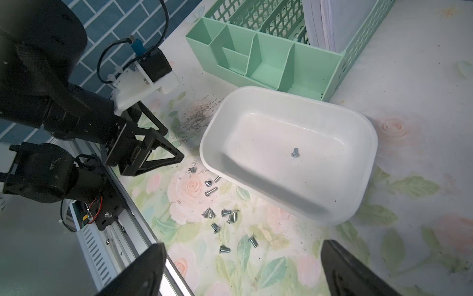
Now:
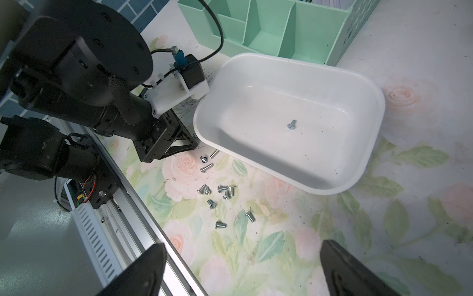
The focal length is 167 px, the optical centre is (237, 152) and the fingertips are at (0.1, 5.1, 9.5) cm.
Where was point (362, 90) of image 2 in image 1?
[355, 125]
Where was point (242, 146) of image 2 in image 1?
[245, 171]
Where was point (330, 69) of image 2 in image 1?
[326, 105]
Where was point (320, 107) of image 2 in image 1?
[318, 136]
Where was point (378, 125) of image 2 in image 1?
[372, 158]
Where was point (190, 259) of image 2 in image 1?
[194, 284]
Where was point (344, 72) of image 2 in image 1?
[339, 108]
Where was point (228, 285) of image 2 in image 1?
out of view
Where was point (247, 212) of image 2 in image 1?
[250, 237]
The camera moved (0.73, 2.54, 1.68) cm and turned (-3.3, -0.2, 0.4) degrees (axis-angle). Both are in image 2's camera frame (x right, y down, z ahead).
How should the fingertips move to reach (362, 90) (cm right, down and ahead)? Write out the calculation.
Match in image 1: (355, 125)
Lens distortion: small, but non-square pixels can throw off triangulation
Depth ≈ 22.6 cm
Right of the camera ≈ 16.9 cm
Down from the camera ≈ -7.9 cm
From the fingertips = (right, down, depth) - fingertips = (16.9, -7.9, 22.6) - (0.1, 5.1, 9.5) = (16.8, -13.0, 13.1) cm
Would the fingertips close on that exact spot? no
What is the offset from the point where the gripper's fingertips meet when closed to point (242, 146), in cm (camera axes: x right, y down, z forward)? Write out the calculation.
Match in image 1: (245, 171)
Lens distortion: small, but non-square pixels can throw off triangulation
Depth ≈ 30.3 cm
Right of the camera = (x - centre x) * depth / focal length = (242 - 237) * 30.3 / 167 = 0.9 cm
Down from the camera = (y - centre y) * depth / focal length = (146 - 152) * 30.3 / 167 = -1.1 cm
From the fingertips = (right, down, depth) - fingertips = (0.9, -1.1, 30.3) - (0.1, 5.1, 9.5) = (0.8, -6.2, 20.8) cm
Would the fingertips close on that exact spot? no
